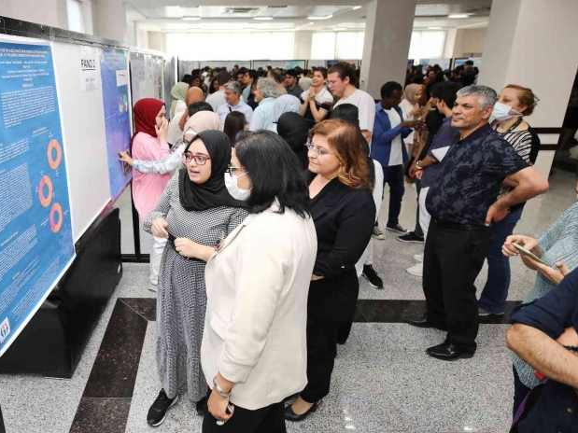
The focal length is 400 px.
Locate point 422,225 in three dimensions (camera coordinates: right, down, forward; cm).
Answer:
(112, 7, 340)

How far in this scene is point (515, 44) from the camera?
4.82 metres

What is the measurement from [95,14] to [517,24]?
8129mm

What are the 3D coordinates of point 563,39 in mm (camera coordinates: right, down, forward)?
(3293, -2123, 4914)

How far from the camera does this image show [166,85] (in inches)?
220

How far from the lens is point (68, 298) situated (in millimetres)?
2028

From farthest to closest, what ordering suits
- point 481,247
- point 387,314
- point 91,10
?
1. point 91,10
2. point 387,314
3. point 481,247

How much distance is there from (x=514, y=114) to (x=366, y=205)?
62.2 inches

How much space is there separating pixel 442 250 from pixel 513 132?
38.0 inches

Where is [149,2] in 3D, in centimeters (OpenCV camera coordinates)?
(-320, -492, 924)

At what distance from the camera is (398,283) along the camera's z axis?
3.38 metres

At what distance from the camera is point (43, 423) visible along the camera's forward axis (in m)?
1.83

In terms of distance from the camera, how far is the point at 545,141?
5.44 metres

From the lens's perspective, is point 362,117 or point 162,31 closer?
point 362,117

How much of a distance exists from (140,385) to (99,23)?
356 inches

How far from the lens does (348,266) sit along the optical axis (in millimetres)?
1741

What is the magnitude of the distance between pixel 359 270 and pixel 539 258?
100 centimetres

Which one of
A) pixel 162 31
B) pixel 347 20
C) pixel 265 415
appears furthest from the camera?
pixel 162 31

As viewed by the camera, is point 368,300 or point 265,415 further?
point 368,300

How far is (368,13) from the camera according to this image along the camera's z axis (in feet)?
27.9

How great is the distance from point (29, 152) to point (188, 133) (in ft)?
4.71

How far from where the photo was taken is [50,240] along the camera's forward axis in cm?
153
